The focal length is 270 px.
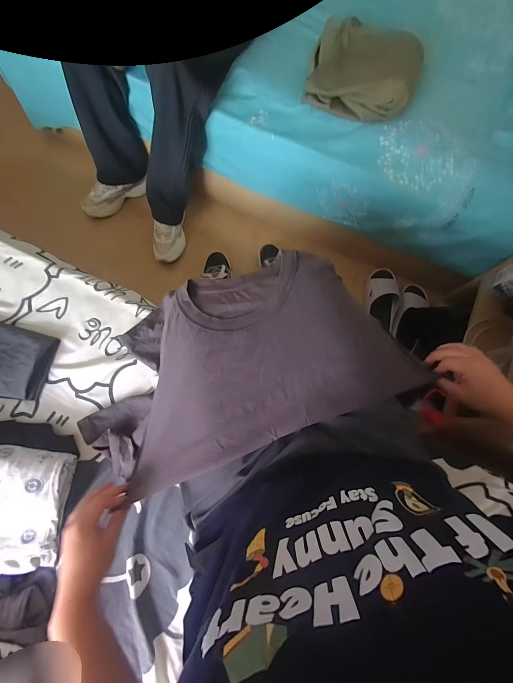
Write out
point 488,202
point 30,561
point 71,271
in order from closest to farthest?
point 30,561
point 71,271
point 488,202

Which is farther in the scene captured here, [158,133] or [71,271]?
[158,133]

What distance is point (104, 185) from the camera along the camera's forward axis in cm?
101.1

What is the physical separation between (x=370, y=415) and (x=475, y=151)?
0.789m

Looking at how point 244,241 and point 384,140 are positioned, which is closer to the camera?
point 384,140

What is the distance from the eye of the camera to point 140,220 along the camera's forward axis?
1123mm

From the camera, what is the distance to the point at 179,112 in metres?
0.698

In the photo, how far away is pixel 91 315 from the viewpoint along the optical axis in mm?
616

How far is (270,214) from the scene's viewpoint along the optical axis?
3.673 ft

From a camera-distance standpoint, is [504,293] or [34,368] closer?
[34,368]

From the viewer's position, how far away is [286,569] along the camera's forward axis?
0.244 m

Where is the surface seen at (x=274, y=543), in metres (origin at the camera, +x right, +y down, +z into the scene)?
(0.018, 0.202, 0.273)

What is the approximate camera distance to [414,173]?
28.60 inches

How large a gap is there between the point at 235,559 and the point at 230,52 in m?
1.137

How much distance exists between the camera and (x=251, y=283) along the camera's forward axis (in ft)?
1.542

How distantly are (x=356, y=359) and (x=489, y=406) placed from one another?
7.90 inches

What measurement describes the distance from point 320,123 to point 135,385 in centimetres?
80.7

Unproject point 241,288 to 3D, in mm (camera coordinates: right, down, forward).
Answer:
(-26, -90, 469)

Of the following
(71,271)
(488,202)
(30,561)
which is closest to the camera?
(30,561)

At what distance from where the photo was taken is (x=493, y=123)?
0.732m

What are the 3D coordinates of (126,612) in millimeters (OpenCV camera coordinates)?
(-239, 499, 504)

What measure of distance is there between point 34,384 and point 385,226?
1.013 meters

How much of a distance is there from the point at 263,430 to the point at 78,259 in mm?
1139
